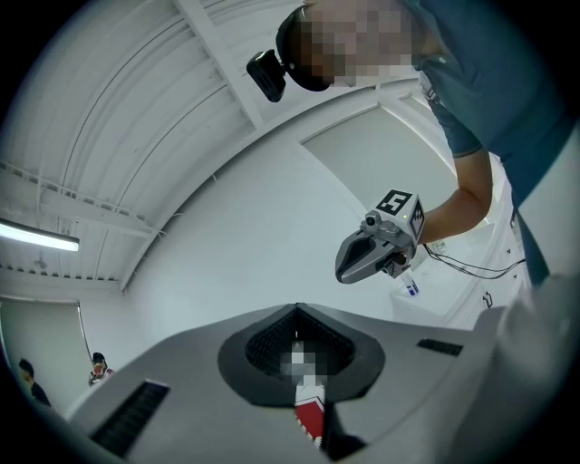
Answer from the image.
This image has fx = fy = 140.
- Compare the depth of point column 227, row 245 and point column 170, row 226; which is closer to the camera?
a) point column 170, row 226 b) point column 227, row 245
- b
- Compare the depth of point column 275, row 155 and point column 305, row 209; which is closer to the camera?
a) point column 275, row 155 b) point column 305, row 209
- b
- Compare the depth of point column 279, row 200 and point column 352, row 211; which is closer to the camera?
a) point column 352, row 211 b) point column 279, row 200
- a
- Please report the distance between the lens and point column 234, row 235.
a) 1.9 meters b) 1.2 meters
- b
